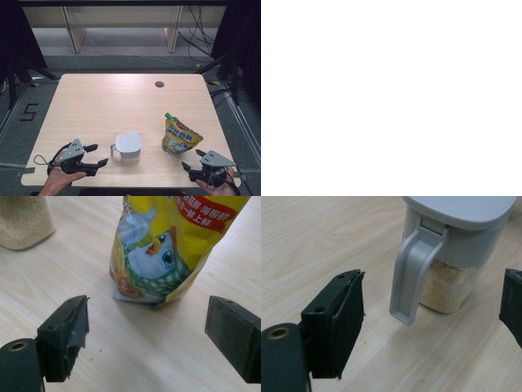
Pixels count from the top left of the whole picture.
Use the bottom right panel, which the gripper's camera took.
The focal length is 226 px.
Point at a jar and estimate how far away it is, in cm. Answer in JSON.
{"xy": [455, 236], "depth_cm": 14.8}
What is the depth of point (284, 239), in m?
0.271
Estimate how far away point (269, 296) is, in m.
0.216
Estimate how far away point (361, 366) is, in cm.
18.1
